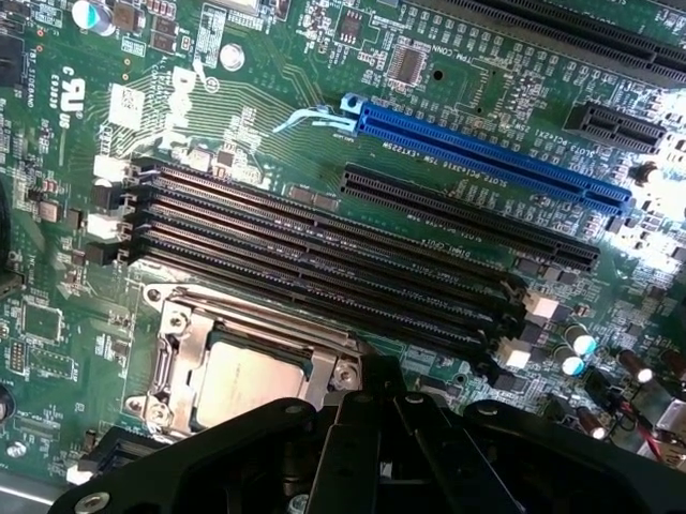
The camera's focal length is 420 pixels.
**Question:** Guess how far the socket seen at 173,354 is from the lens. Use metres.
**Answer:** 0.171 metres.

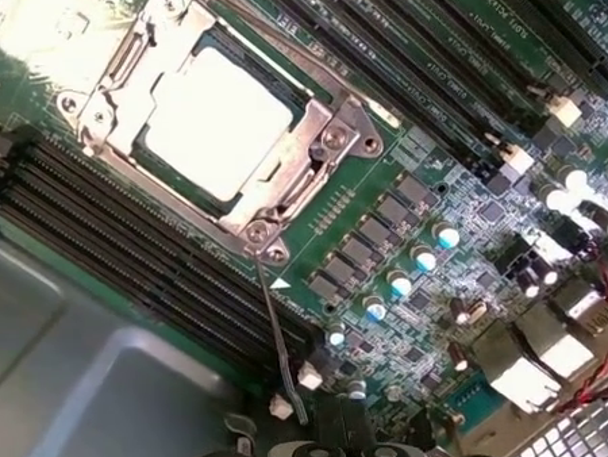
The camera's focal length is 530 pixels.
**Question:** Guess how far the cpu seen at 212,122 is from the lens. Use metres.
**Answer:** 0.190 metres.

